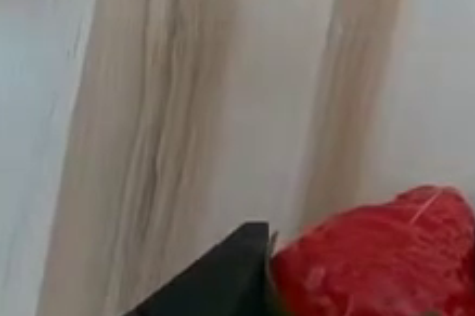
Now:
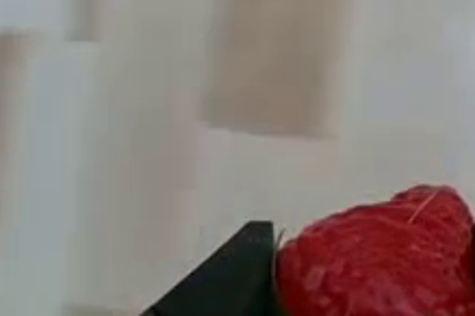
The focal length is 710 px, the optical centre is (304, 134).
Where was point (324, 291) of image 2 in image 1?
on the gripper
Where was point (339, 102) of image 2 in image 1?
out of view
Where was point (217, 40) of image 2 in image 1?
out of view
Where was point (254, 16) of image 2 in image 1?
out of view
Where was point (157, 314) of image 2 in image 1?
on the gripper
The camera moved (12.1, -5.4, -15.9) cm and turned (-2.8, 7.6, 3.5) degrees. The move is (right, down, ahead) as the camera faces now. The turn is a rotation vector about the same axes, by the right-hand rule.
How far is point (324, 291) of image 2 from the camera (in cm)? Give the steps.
In image 1: it moves with the camera, so can't triangulate
Depth by eye: about 8.7 cm
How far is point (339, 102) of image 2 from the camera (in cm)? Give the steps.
In image 1: out of view, so can't triangulate
Depth by eye: about 25.8 cm
